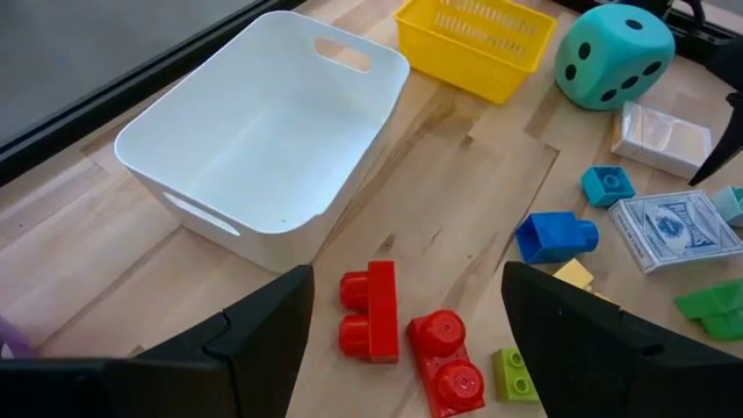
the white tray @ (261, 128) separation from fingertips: 28.8 cm
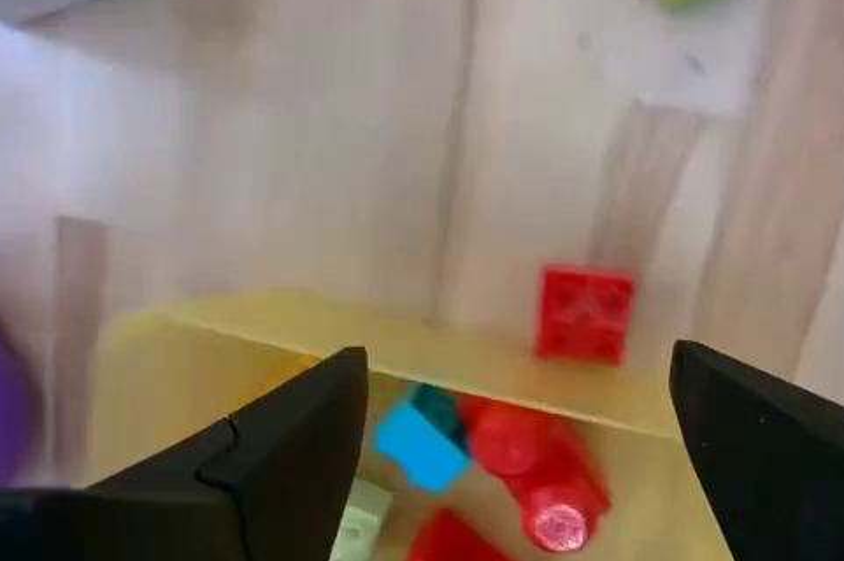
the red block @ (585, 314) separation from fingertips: 10.3 cm
